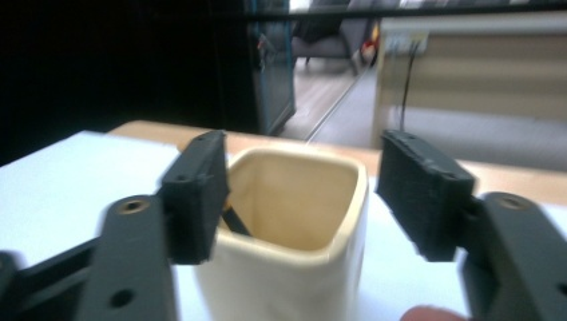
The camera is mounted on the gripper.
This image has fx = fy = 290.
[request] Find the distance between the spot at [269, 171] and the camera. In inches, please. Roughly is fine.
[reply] 8 inches
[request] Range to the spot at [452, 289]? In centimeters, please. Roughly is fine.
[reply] 21 centimeters
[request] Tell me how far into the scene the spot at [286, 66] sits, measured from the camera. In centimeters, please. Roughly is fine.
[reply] 202 centimeters
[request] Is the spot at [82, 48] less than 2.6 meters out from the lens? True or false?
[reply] true
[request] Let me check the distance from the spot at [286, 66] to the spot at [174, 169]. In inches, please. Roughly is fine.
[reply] 81 inches
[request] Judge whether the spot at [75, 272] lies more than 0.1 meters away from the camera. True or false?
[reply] false
